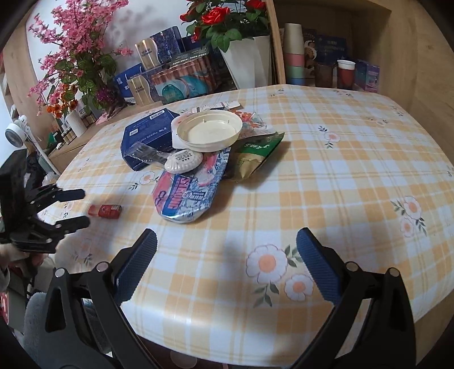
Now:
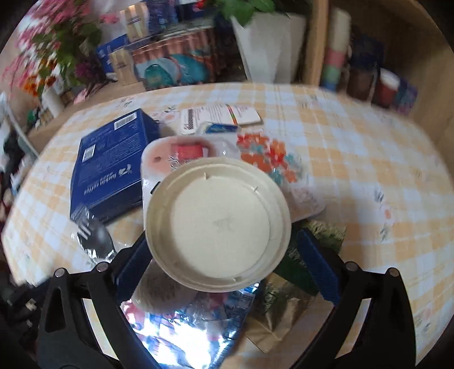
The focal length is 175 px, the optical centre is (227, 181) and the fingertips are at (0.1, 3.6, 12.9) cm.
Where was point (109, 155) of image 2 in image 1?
[150, 128]
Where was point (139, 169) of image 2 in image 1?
[170, 127]
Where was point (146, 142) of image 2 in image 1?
[173, 118]
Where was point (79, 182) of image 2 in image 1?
[130, 142]
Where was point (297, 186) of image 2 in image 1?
[258, 128]
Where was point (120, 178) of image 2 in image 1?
[160, 132]
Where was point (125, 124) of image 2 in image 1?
[157, 115]
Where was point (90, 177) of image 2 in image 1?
[138, 138]
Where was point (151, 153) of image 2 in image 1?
[176, 120]
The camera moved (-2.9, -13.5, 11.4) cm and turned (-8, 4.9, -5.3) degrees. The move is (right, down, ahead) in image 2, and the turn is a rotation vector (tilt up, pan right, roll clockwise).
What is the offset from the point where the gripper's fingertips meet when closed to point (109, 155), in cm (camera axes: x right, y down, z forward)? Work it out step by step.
Same point in image 1: (150, 128)
Lens distortion: too large to triangulate
Estimated depth ≈ 17.3 cm
Right of the camera ≈ -14.0 cm
Down from the camera ≈ -3.1 cm
Offset = (right, down, depth) − fingertips = (-14.0, -3.1, 17.3) − (0.1, 3.6, 12.9) = (-14.1, -6.7, 4.4) cm
Would closing now pinch that exact spot? no
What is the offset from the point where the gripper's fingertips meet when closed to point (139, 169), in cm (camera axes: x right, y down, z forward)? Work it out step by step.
Same point in image 1: (170, 127)
Lens distortion: too large to triangulate
Estimated depth ≈ 15.1 cm
Right of the camera ≈ -8.4 cm
Down from the camera ≈ -1.2 cm
Offset = (right, down, depth) − fingertips = (-8.4, -1.2, 15.1) − (0.1, 3.6, 12.9) = (-8.5, -4.8, 2.2) cm
Would closing now pinch that exact spot? no
